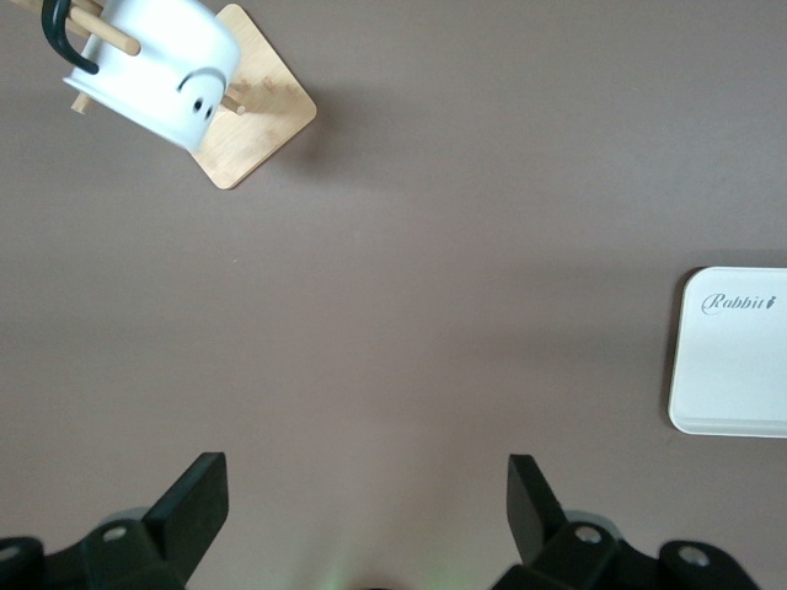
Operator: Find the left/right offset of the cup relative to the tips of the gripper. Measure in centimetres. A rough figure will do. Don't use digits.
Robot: left: fourteen centimetres
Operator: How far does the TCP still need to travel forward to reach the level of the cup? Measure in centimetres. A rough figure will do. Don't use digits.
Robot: seventeen centimetres
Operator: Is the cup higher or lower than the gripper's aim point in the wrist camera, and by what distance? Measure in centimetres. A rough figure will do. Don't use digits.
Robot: up: nineteen centimetres
